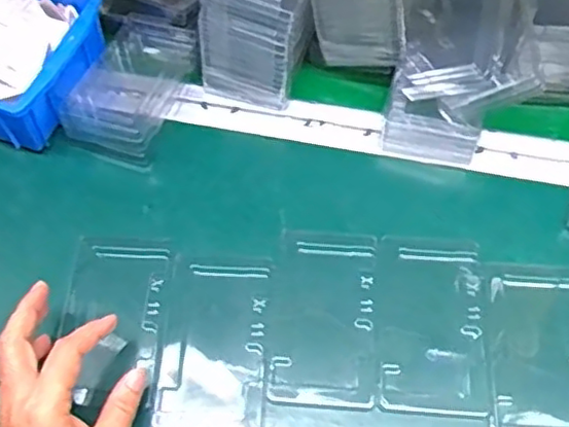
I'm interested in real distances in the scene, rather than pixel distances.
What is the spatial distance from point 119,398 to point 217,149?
219 mm

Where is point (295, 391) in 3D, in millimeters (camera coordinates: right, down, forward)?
(8, 122, 459)

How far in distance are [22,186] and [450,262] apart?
13.28 inches

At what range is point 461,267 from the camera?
19.32 inches

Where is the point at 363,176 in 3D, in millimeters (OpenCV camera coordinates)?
(65, -30, 549)

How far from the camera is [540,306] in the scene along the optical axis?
1.571 ft

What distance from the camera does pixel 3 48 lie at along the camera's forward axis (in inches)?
21.73

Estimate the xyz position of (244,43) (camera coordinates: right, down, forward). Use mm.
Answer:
(-33, -137, 542)

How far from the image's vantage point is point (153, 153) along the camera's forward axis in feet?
1.782

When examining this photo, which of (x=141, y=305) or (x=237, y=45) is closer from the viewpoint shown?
(x=141, y=305)

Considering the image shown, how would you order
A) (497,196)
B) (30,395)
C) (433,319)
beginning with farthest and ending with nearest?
(497,196)
(433,319)
(30,395)

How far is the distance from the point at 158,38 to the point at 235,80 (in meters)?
0.083

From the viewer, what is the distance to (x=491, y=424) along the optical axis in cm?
45.0

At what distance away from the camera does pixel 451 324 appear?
1.562 ft

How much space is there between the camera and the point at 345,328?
18.72 inches

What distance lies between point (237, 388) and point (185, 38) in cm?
30.1

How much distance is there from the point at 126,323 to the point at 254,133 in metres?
0.192

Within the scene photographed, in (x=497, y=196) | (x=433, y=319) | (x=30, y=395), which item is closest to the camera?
(x=30, y=395)

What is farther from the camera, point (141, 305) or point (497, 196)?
point (497, 196)

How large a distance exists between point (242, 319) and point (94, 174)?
17.3 cm

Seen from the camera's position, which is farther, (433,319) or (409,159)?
(409,159)

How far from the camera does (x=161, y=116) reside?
21.37 inches

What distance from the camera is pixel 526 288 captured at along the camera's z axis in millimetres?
484
